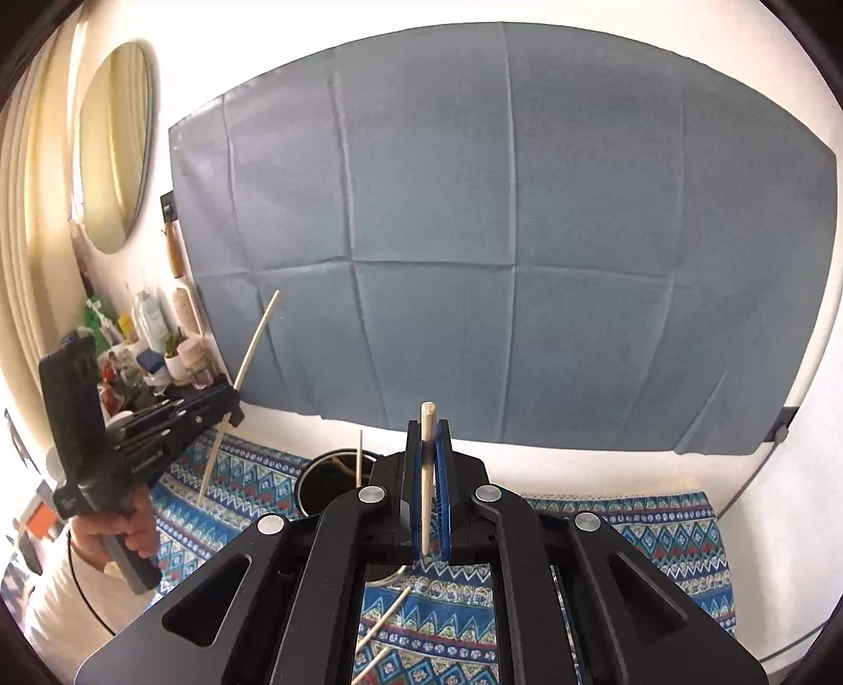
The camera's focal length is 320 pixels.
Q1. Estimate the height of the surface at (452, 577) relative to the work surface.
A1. 0.0 centimeters.

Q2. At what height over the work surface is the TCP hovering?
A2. 33.3 centimeters.

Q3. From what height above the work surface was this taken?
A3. 43.3 centimeters.

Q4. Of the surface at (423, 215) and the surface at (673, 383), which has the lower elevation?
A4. The surface at (673, 383).

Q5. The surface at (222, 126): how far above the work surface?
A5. 56.2 centimeters.

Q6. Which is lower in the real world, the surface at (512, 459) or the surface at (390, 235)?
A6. The surface at (512, 459).

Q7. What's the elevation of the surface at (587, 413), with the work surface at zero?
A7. 10.0 centimeters.

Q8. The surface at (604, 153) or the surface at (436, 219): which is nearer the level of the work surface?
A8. The surface at (436, 219).

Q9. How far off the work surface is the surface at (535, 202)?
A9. 39.5 centimeters.

